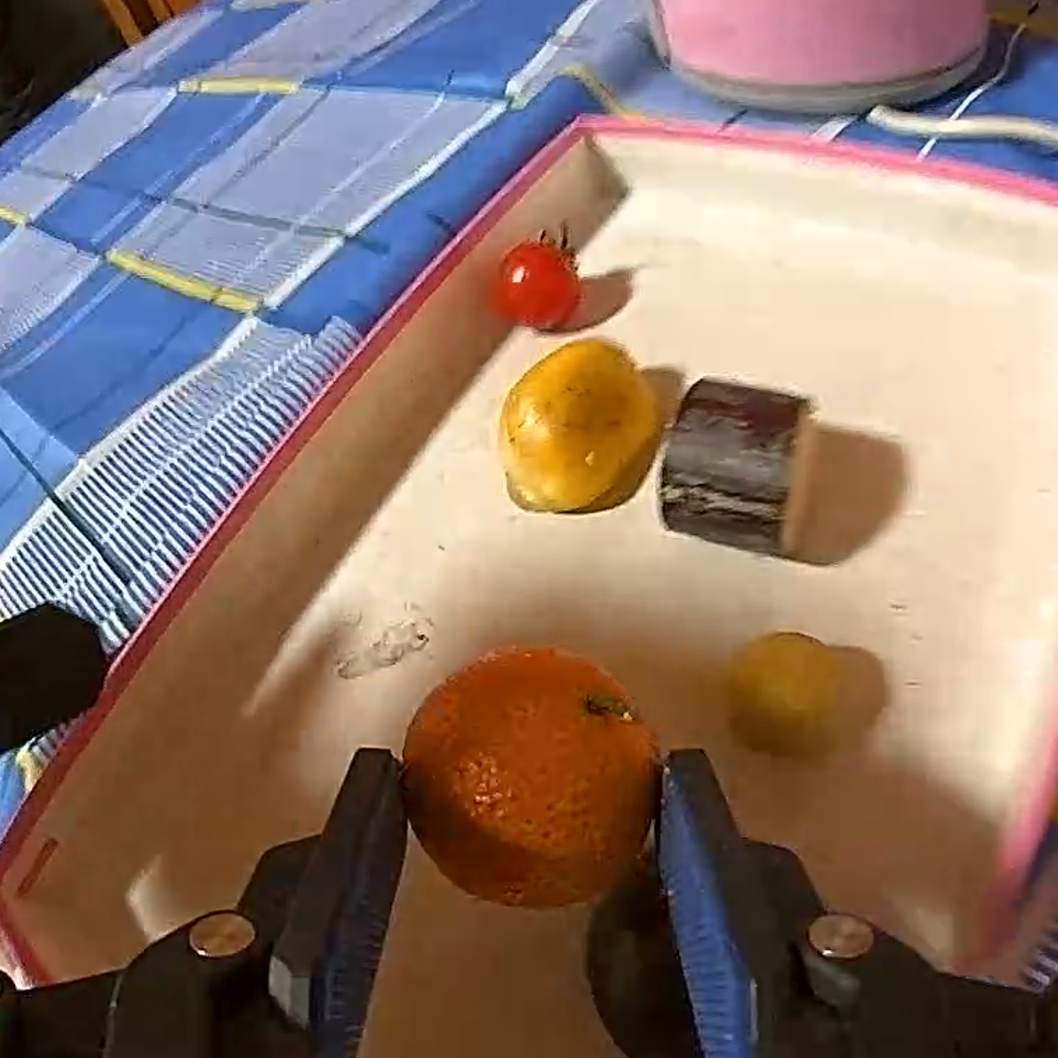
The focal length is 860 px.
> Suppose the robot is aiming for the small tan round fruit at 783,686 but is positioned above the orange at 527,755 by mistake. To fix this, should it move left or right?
Right
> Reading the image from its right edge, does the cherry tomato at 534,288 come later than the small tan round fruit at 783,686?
Yes
